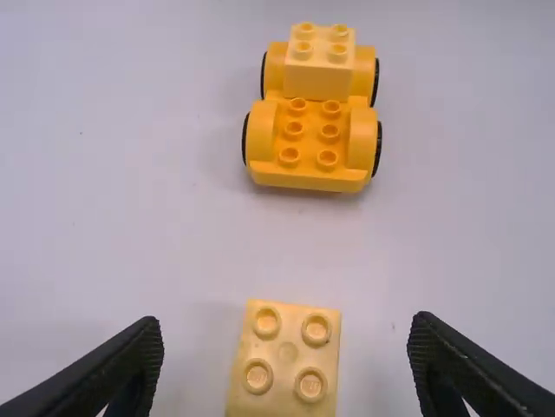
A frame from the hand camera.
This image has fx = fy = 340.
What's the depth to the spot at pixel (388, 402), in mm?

About 116 mm from the camera.

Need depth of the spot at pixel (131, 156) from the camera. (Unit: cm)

That's 17.9 cm.

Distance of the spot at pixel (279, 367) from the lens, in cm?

Looks like 10.4 cm.

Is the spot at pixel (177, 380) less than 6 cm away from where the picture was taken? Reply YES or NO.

NO.

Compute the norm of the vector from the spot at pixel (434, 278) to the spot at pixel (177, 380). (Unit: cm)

~10.7 cm

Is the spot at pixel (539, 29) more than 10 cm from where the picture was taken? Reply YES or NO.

YES.

